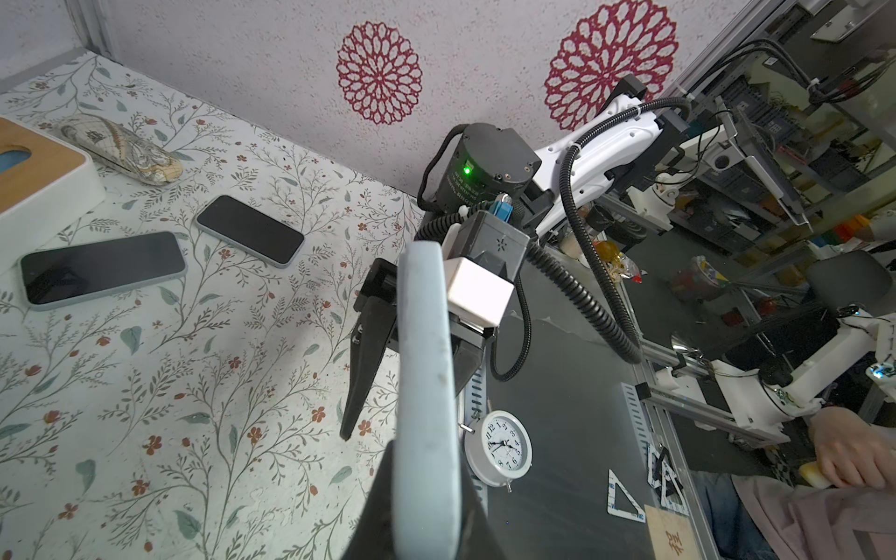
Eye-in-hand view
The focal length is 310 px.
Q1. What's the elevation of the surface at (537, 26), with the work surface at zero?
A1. About 345 millimeters.

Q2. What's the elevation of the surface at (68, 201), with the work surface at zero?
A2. About 28 millimeters.

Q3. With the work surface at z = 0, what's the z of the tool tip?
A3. About 341 millimeters.

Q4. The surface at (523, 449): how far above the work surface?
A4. About 41 millimeters.

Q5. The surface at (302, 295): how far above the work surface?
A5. About 0 millimeters.

